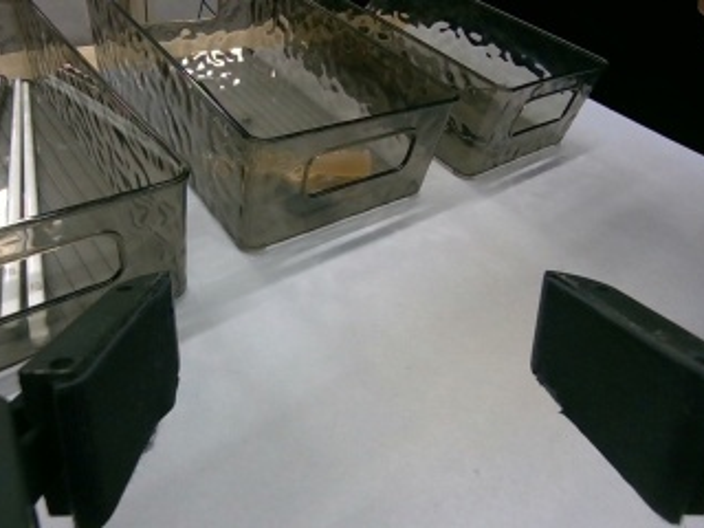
Operator: Give me the range from the camera to point column 372, row 388.
Robot: 23 centimetres
Operator: Depth to point column 599, row 216, please.
Robot: 39 centimetres
Operator: Camera distance of point column 214, row 326?
Robot: 24 centimetres
Operator: What depth does the camera see point column 260, row 119 at?
Robot: 38 centimetres
Operator: is the camera less than 37 centimetres away from point column 185, row 410
Answer yes or no.
Robot: yes
Operator: Which is at less depth: point column 196, row 137 or point column 520, row 93?
Robot: point column 196, row 137
